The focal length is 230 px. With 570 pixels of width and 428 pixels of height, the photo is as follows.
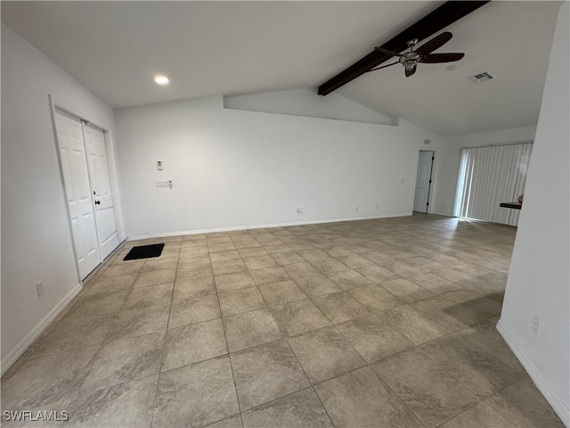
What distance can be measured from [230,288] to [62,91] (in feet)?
9.33

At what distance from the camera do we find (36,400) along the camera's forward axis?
1.35 metres

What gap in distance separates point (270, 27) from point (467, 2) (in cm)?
227

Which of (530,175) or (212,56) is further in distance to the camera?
(212,56)

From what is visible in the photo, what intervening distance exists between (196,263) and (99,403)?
6.87 feet

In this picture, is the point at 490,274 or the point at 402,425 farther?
the point at 490,274

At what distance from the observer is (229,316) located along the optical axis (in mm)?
2150

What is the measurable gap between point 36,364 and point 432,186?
9016 mm

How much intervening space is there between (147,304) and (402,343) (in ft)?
7.89

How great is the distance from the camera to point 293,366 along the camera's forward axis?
159 centimetres

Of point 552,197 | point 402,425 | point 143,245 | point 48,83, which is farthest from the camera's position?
point 143,245

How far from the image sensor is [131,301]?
94.1 inches

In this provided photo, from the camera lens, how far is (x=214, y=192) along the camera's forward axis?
4957 millimetres

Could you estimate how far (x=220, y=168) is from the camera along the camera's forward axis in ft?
16.1

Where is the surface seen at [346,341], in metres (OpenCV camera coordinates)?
(0.50, 1.02, 1.83)

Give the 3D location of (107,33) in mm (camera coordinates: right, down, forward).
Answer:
(-1558, -1581, 1998)

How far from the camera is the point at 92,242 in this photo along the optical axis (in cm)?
313

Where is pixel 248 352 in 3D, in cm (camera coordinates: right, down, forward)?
(-28, 104, 171)

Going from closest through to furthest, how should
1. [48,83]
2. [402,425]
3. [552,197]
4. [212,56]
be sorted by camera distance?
[402,425]
[552,197]
[48,83]
[212,56]

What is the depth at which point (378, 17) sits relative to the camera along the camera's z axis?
275 cm

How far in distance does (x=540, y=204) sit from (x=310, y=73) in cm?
402

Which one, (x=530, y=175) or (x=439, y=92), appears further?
(x=439, y=92)

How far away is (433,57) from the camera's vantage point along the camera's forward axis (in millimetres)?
3094
